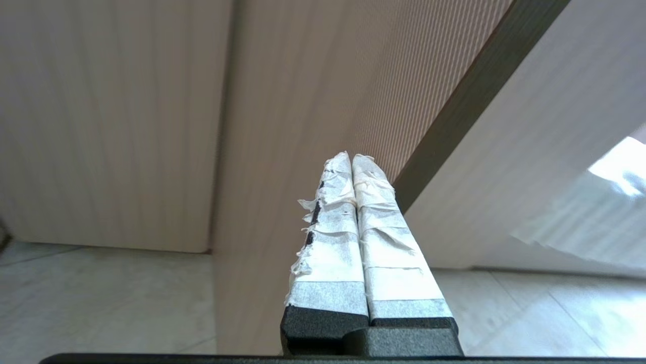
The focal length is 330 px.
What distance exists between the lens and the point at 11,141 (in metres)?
0.519

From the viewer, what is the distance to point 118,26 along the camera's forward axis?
40.9 cm

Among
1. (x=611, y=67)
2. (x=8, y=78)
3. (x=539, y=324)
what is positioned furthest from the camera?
(x=539, y=324)

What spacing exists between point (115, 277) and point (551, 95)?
3.329ft

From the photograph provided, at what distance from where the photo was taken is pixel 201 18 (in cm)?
41.7

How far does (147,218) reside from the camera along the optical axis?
0.721 m

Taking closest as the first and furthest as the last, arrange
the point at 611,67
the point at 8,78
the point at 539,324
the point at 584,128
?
the point at 8,78 < the point at 611,67 < the point at 584,128 < the point at 539,324

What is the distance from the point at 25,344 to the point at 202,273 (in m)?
0.358

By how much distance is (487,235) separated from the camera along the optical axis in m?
0.939

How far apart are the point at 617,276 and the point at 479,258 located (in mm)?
858

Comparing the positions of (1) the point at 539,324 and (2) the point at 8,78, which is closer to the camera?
(2) the point at 8,78

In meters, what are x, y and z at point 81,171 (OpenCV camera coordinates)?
(-0.445, -0.026, 0.588)

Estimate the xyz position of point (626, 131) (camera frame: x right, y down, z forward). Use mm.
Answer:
(619, -112, 668)

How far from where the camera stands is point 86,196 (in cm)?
64.2

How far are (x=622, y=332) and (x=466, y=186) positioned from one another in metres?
1.013

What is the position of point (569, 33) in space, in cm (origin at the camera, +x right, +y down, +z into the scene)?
(37.3, -23.3, 49.6)

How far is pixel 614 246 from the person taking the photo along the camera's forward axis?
108.8 cm

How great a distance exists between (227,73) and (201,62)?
0.039 m

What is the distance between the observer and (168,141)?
56.4cm

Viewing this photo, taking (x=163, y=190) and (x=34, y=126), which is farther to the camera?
(x=163, y=190)

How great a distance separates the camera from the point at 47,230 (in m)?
0.708

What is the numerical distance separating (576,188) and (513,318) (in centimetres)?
48.6

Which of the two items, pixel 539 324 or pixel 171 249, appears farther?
pixel 539 324
